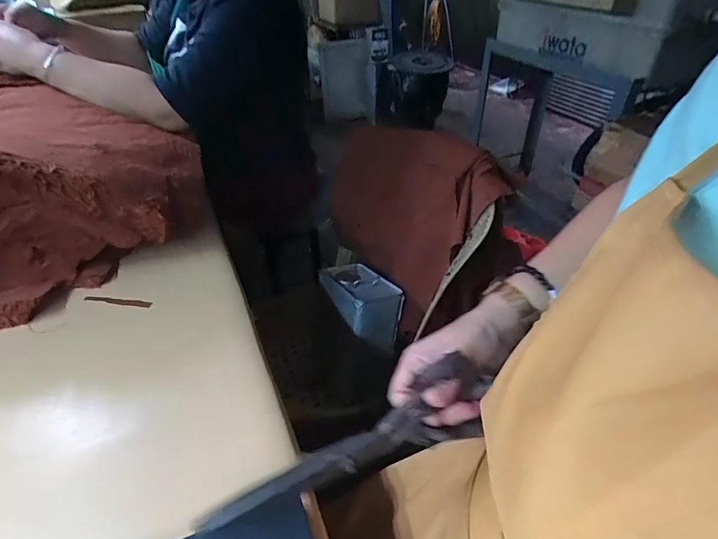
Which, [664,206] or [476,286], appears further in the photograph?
[476,286]

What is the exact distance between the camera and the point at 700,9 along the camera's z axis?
3.562 feet

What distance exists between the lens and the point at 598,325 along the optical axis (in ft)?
0.56

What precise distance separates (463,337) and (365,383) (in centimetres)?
55.0

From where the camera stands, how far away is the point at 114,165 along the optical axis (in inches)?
18.92

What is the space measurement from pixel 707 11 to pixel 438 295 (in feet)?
3.61

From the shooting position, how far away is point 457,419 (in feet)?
1.06

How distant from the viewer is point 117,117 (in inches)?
24.02

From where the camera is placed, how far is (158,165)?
556 mm

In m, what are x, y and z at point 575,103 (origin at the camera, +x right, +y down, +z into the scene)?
(1.195, -0.913, 2.358)

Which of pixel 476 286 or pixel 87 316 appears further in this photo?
pixel 476 286

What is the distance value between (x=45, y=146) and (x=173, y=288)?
207 millimetres

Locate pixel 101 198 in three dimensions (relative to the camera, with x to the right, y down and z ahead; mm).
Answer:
(-278, -76, 455)

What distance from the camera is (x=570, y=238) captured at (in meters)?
0.38

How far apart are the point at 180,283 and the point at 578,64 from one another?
4.640ft

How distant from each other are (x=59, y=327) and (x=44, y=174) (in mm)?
171

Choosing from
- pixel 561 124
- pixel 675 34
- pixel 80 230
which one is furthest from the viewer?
pixel 561 124

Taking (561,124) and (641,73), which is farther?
(561,124)

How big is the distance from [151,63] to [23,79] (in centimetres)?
21.2

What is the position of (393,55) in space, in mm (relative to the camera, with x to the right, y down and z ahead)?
(195, -1216, 2416)

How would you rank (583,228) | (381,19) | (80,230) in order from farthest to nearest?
(381,19)
(80,230)
(583,228)

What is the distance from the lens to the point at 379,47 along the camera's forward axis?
2303 millimetres

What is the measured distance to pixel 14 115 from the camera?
1.754 ft
